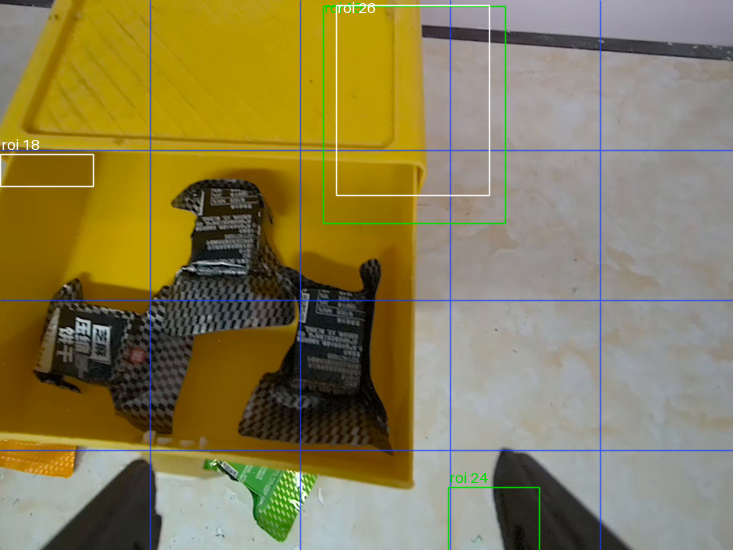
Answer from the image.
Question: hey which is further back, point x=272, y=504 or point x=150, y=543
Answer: Point x=272, y=504

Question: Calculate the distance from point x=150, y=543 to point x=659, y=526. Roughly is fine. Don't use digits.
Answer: Thirty-nine centimetres

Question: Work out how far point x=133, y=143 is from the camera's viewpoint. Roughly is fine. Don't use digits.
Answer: Seventeen centimetres

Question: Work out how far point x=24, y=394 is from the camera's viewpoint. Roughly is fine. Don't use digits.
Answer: Nineteen centimetres

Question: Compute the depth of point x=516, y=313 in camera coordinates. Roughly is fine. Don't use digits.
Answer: Thirty-nine centimetres

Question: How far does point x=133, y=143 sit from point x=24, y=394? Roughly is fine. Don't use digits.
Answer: Twelve centimetres

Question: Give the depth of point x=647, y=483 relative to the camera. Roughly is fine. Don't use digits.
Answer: Thirty-six centimetres

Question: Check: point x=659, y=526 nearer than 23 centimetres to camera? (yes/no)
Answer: No

